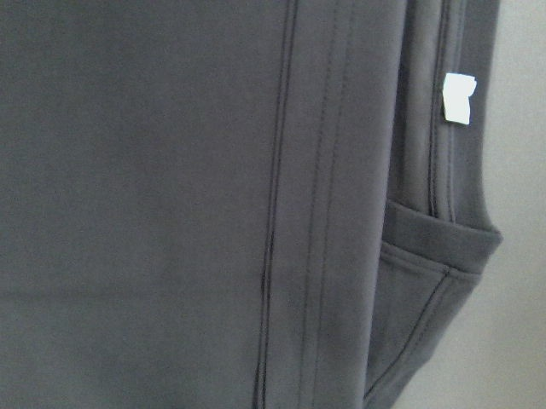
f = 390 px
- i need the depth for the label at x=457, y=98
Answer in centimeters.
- 15.8 centimeters
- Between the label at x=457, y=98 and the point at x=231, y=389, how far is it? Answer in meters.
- 0.150 meters
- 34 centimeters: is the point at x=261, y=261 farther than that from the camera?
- no
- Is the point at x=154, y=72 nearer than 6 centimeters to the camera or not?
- no
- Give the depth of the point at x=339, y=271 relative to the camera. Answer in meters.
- 0.159 meters
